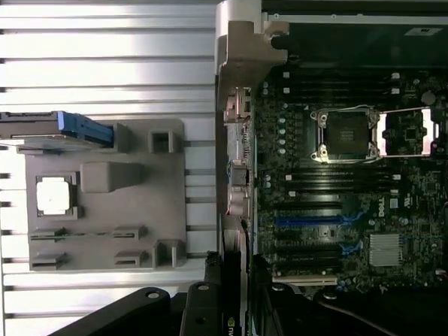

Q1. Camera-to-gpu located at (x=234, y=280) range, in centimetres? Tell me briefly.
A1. Close to 13.5 cm.

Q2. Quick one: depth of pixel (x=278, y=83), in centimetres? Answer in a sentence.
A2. That's 40.2 cm.

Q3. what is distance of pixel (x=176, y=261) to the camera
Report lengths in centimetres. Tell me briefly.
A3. About 37.7 cm.

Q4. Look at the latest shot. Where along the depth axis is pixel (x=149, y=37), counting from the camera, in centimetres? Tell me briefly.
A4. Maybe 41.6 cm.

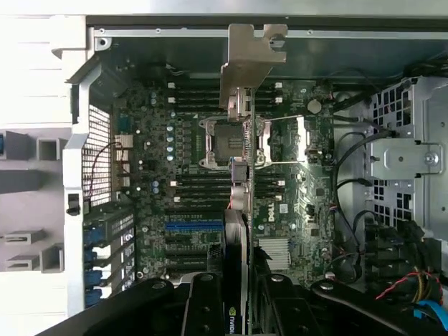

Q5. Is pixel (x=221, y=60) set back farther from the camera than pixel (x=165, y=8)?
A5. Yes

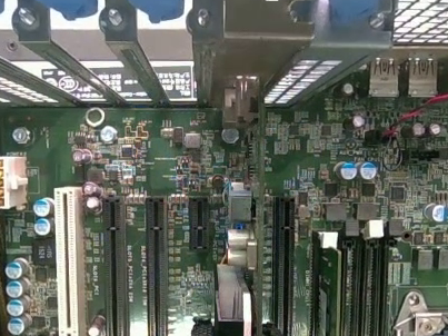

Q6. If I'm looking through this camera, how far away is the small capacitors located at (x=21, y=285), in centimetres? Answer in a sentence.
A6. That's 20.4 cm.

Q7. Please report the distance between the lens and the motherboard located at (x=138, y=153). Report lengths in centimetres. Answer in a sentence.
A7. I'd estimate 21.2 cm.

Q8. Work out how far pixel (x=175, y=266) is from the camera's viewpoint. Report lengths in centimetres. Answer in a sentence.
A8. I'd estimate 21.2 cm.

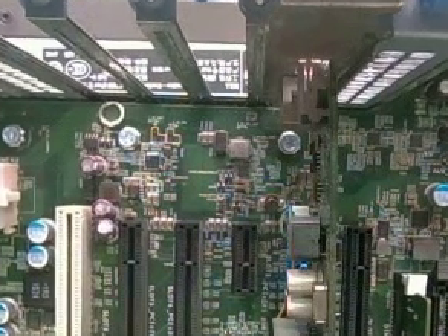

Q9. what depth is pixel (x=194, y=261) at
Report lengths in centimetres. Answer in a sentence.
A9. The camera is 22.1 cm from pixel (x=194, y=261).

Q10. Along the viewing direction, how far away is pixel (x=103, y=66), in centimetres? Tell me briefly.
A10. About 16.8 cm from the camera.

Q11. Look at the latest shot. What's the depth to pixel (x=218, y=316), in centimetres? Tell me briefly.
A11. 22.1 cm.

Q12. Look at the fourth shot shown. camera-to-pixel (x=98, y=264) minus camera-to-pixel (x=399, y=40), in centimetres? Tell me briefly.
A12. Something like 10.5 cm.

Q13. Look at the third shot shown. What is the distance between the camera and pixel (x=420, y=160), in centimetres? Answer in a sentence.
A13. Its depth is about 21.5 cm.

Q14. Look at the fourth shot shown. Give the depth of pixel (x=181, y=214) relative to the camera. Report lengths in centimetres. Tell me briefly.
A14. Approximately 22.3 cm.

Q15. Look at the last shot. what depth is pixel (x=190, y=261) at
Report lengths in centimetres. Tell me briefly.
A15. Depth: 22.1 cm.

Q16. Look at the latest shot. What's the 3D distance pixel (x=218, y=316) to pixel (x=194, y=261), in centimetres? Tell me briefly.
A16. Estimated: 2.2 cm.

